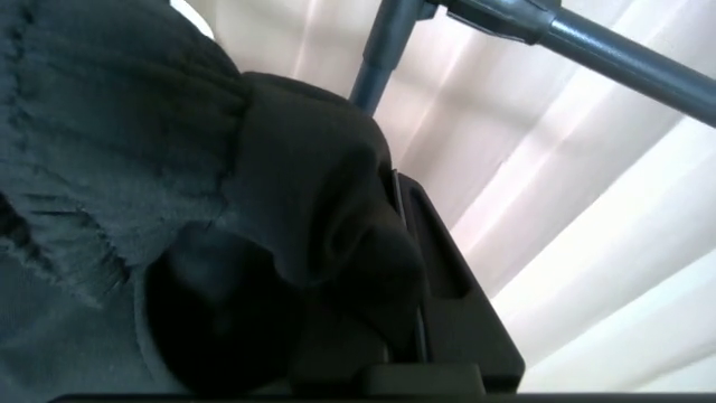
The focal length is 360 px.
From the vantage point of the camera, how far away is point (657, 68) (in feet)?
0.90

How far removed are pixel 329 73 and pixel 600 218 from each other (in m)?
0.46

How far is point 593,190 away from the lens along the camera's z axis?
519mm

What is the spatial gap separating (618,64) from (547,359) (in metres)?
0.76

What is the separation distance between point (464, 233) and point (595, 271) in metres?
0.23

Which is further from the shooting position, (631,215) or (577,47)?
(631,215)

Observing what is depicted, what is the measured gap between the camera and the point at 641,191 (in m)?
0.51

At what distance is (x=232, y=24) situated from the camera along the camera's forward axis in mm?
466

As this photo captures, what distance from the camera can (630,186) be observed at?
19.93 inches

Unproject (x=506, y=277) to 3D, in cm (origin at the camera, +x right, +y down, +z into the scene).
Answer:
(27.9, 14.1, 67.7)

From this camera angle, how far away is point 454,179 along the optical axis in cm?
56.2

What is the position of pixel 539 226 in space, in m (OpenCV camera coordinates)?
(0.294, 0.040, 0.581)

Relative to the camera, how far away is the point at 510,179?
1.767ft

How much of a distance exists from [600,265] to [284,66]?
0.59m

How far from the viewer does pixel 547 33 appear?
0.886 ft

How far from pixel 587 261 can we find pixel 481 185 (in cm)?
23.7

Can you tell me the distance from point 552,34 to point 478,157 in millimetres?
265

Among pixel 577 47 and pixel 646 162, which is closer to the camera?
pixel 577 47

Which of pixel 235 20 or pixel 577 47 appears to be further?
pixel 235 20

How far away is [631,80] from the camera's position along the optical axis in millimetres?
284

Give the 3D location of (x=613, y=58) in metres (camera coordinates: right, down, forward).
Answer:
(0.196, -0.109, 0.274)
